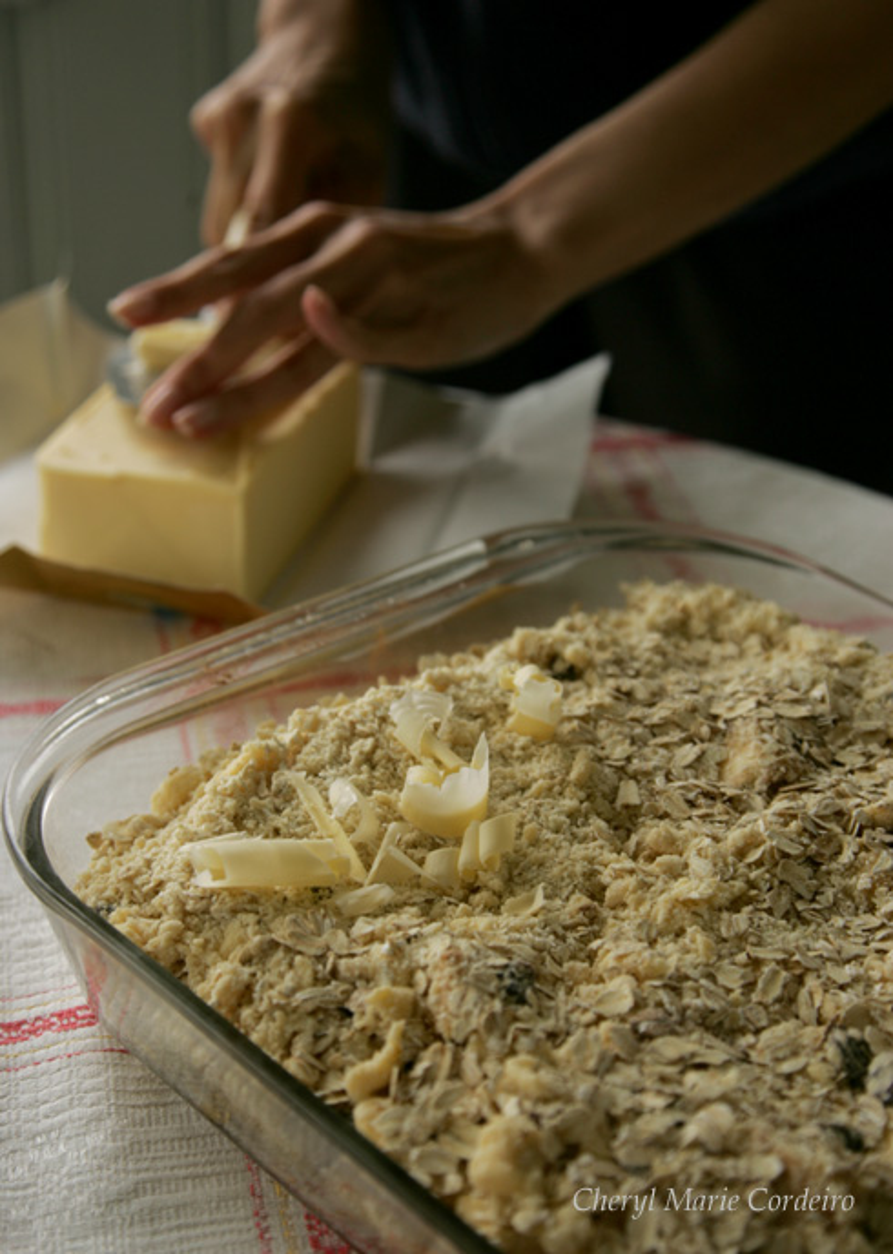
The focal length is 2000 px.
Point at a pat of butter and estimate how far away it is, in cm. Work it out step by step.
Location: (194, 489)
Edges: (41, 514), (354, 463)
Span in the image = sqrt((354 - 41)^2 + (514 - 463)^2) = 317 px
Physical span ≈ 11.5 cm
Depth = focal length * physical span / span in the image = 2000 * 11.5 / 317 = 72.6 cm
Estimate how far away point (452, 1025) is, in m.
0.486
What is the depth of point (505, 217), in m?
0.733
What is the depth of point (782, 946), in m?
0.513
